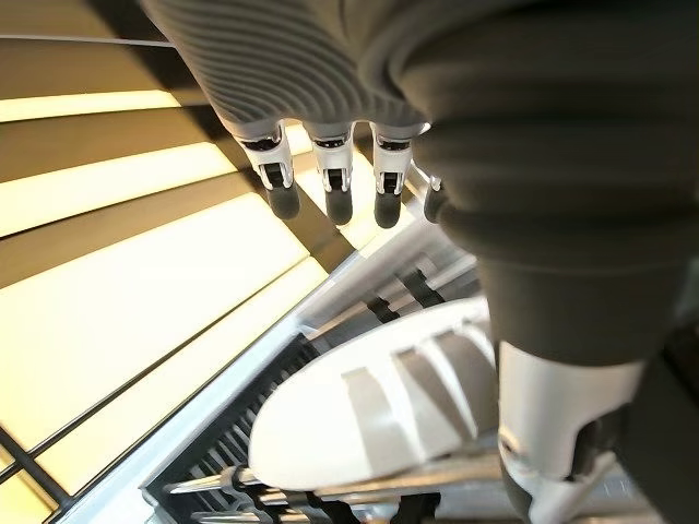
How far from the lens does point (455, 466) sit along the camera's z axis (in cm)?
12.3

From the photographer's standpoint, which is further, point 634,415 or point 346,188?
point 346,188

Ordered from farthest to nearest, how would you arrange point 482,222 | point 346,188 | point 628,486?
point 346,188, point 628,486, point 482,222

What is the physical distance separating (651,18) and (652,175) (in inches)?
0.74

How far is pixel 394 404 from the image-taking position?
0.133m

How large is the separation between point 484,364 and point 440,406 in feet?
0.072

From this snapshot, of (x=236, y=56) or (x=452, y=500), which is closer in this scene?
(x=236, y=56)

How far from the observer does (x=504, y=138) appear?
0.050m

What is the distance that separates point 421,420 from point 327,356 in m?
0.077

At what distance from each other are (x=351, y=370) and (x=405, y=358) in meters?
0.033

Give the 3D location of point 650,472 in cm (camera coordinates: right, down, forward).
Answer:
(6.4, 4.2, 7.4)

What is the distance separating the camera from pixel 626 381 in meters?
0.062

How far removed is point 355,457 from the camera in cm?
13.6

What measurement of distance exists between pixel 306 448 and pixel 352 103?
0.140m

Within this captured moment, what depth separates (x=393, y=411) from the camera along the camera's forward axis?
0.434ft

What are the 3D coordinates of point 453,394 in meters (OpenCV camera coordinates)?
(0.034, 0.040, 0.122)

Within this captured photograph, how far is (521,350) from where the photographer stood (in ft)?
0.217

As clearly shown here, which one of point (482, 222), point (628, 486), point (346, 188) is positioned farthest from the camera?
point (346, 188)

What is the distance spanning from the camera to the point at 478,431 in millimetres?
119

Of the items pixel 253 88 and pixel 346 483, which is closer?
pixel 253 88

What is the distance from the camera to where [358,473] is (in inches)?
5.29

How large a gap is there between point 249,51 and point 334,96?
1.9cm

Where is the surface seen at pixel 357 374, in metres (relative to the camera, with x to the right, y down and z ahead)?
(0.000, 0.042, 0.154)
